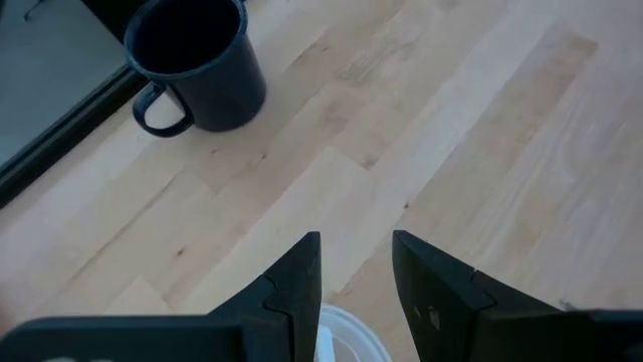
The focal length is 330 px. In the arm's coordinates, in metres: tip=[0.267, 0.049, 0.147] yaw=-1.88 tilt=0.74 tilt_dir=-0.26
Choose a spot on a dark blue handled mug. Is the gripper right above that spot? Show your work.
Dark blue handled mug: at (188, 46)
Where the gripper would land: (347, 285)
Offset right in the picture ≈ -0.147 m
Offset up in the picture ≈ 0.214 m
Picture right, in the arm's axes = (cos(yaw), sin(yaw)) = (cos(-1.88), sin(-1.88)) = (-0.304, -0.953)
Picture up, in the arm's axes = (-sin(yaw), cos(yaw)) = (0.953, -0.304)
Move = offset right * picture right + offset up * picture up = -0.147 * (-0.304, -0.953) + 0.214 * (0.953, -0.304) = (0.249, 0.075) m
Goal = tip + move = (0.267, 0.049) + (0.249, 0.075) = (0.516, 0.124) m
Distance to move = sqrt(0.249^2 + 0.075^2) = 0.260 m
Lined up (within 0.02 m)? 0.260 >= 0.02, so no
